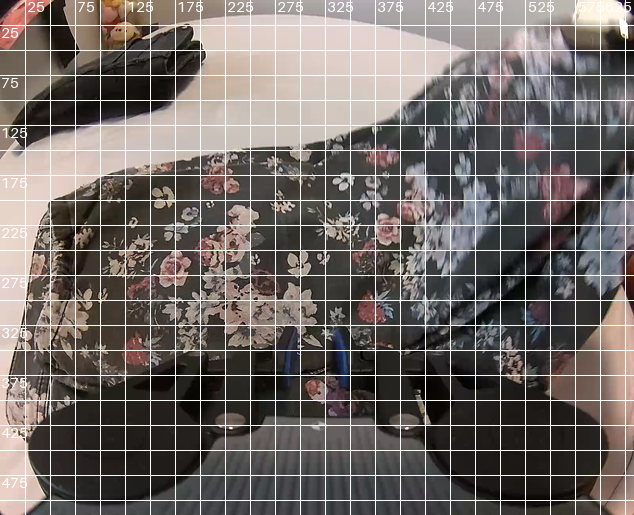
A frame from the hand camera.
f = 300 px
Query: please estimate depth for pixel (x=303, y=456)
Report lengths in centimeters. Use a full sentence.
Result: Looking through the camera, pixel (x=303, y=456) is about 5.0 cm away.
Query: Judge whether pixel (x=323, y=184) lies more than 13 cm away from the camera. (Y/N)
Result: Y
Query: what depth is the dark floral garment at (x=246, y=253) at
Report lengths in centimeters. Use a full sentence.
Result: The dark floral garment at (x=246, y=253) lies at roughly 15.9 cm from the camera.
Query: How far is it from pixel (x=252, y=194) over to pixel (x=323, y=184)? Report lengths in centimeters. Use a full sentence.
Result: A string stretched from pixel (x=252, y=194) to pixel (x=323, y=184) would measure 5.4 cm.
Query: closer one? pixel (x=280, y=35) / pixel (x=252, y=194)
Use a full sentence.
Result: Between pixel (x=280, y=35) and pixel (x=252, y=194), the one closer to the camera is pixel (x=252, y=194).
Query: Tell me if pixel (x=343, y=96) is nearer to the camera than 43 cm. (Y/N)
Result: Y
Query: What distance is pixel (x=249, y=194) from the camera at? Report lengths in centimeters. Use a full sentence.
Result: Pixel (x=249, y=194) appears at a camera distance of 17.7 cm.
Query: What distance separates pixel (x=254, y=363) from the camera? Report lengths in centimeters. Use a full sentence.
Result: The distance from the camera to pixel (x=254, y=363) comes out to 8.9 cm.
